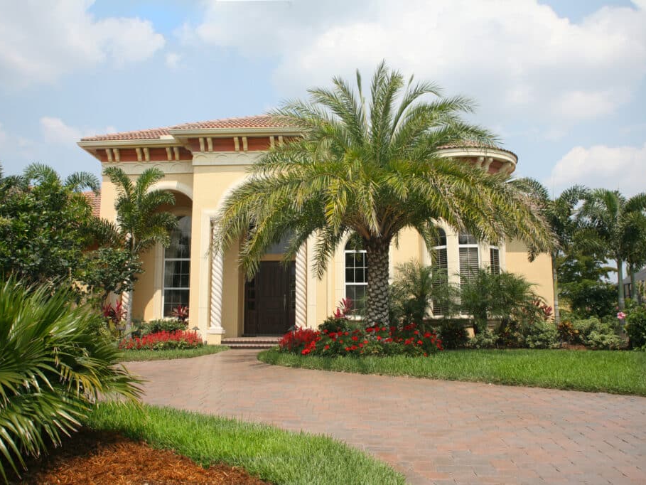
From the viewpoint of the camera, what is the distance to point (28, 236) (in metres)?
11.4

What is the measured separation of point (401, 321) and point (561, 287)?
19767mm

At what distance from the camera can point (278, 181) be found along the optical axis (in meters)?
10.4

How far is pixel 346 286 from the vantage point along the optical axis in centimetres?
1646

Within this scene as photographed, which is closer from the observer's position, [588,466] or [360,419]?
[588,466]

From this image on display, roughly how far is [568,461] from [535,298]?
35.2ft

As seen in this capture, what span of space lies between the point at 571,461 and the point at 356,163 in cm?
648

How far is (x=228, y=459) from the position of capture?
423 centimetres

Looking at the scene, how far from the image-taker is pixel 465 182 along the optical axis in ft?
32.5

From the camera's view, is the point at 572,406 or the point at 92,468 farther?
the point at 572,406

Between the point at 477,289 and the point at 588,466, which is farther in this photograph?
the point at 477,289

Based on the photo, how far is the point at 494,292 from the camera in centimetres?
1401

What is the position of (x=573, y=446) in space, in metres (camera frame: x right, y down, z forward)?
(2.44, 2.00, 5.15)

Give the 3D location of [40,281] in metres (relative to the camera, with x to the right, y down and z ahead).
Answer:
(-6.57, 0.90, 12.00)

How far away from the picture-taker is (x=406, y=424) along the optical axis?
6089 mm

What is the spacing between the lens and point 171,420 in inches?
213

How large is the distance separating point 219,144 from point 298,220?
5.71 metres

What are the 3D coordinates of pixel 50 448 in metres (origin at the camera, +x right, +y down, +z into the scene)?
(-2.17, 1.64, 4.11)

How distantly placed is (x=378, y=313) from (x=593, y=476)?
7570 mm

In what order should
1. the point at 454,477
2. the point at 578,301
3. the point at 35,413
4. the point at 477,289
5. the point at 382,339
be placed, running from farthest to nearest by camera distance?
the point at 578,301
the point at 477,289
the point at 382,339
the point at 454,477
the point at 35,413

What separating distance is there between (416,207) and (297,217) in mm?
2646

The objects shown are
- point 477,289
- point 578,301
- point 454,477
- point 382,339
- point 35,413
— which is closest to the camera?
point 35,413

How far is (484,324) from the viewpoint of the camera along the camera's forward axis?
561 inches
